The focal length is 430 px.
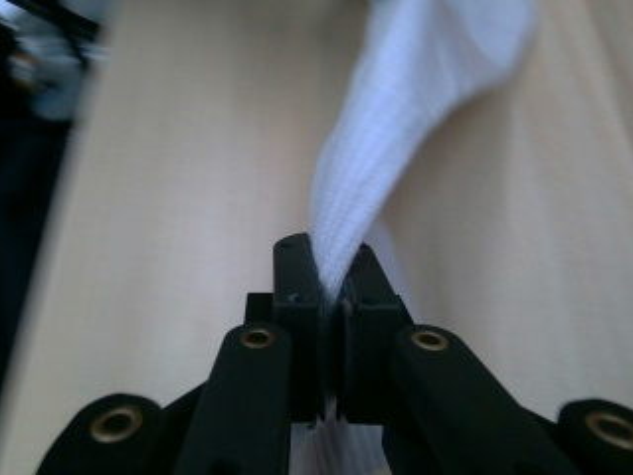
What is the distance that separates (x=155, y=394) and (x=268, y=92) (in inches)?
5.34

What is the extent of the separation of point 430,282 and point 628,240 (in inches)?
2.58

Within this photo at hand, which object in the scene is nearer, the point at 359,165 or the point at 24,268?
the point at 359,165

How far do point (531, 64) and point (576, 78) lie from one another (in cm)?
1.8

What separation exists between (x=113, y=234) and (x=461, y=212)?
0.138 meters

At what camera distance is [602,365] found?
137 millimetres

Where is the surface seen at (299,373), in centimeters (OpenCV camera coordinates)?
(-0.3, 2.5, 7.9)

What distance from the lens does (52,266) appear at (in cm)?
16.9

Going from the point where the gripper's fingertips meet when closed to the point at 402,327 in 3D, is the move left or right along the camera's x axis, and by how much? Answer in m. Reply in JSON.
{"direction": "right", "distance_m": 0.017}

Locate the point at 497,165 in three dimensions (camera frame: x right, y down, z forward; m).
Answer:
(0.068, -0.027, 0.168)

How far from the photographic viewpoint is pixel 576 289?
14.6cm

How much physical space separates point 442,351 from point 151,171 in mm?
153

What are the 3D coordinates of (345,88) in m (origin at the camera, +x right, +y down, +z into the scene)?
(0.012, -0.066, 0.191)

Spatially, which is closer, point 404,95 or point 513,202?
point 404,95

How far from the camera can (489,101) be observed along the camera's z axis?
18.1cm

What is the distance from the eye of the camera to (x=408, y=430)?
7.0cm

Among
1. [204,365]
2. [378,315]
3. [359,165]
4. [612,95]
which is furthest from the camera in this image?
[612,95]

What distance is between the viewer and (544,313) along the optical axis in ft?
0.473

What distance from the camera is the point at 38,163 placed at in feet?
0.791

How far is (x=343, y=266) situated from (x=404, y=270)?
0.062m

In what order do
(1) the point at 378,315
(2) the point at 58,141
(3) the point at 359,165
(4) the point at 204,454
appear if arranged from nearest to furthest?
(4) the point at 204,454 < (1) the point at 378,315 < (3) the point at 359,165 < (2) the point at 58,141

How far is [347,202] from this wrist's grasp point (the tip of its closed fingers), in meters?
0.019

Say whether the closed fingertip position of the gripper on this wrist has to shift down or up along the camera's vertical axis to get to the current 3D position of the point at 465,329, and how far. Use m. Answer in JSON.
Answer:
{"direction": "down", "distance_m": 0.023}

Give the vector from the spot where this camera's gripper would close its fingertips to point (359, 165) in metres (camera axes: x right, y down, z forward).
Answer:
(0.014, -0.027, 0.012)

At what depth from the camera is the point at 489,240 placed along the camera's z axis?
0.156 meters

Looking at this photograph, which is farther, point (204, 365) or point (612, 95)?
point (612, 95)

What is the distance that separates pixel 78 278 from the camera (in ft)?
0.543
